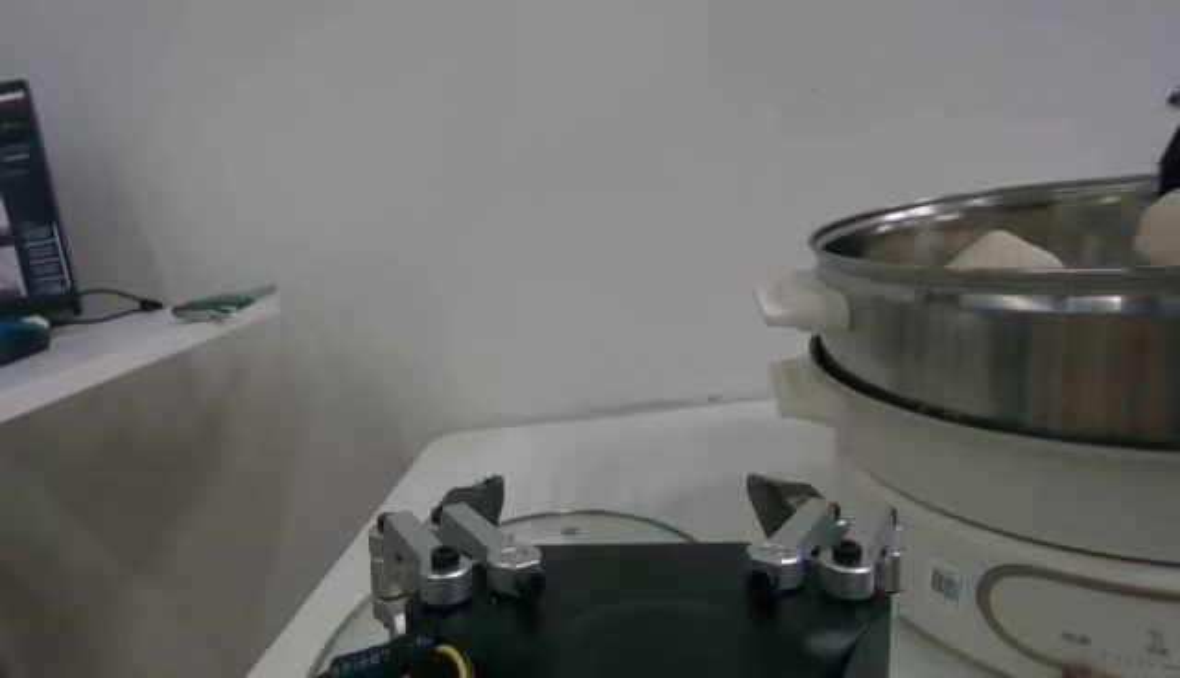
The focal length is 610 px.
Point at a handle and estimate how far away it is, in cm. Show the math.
Pixel: (801, 304)
Edge pixels: (762, 307), (842, 298)
Span in the image = √((842 − 762)² + (307 − 298)²) = 81 px
Real span ≈ 4.3 cm
Distance = focal length × real span / span in the image = 610 × 4.3 / 81 = 32.4 cm
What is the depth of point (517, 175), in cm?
66.1
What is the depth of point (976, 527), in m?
0.288
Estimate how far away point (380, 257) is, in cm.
70.4
